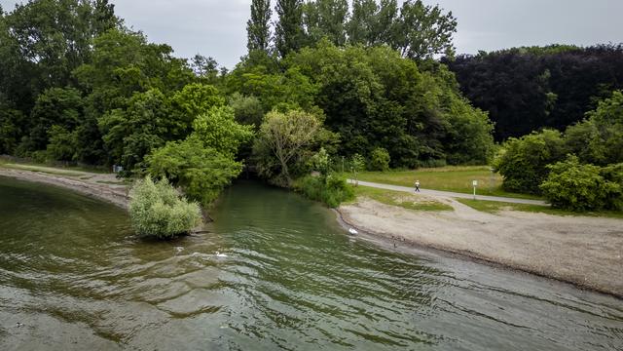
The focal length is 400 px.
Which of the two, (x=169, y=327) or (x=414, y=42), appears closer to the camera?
(x=169, y=327)

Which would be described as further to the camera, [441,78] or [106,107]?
[441,78]

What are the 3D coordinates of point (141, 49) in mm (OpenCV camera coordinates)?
(-22765, -16895, 54094)

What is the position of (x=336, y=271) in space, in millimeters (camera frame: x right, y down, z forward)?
(1297, 5011, 21094)

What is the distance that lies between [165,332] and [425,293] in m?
11.3

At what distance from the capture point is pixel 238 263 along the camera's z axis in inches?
856

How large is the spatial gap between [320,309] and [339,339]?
7.87ft

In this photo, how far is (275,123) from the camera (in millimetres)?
45250

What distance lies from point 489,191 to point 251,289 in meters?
30.0

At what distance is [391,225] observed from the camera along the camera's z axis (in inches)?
1160

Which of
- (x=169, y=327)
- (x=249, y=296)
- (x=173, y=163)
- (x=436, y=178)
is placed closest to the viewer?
(x=169, y=327)

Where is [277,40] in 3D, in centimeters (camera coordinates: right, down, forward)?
(-636, -2553, 7644)

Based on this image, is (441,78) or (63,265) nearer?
(63,265)

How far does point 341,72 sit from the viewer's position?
60.7m

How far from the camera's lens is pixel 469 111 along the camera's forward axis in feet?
223

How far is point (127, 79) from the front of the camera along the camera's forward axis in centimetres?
5141

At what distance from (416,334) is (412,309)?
207 cm

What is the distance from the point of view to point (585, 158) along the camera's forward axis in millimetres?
35219

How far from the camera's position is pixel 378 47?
68.3 meters

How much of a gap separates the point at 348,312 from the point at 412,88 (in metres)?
51.3

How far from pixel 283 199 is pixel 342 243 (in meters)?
15.7

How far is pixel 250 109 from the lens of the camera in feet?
166

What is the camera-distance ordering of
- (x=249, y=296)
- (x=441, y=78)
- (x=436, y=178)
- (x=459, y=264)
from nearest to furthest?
(x=249, y=296) → (x=459, y=264) → (x=436, y=178) → (x=441, y=78)
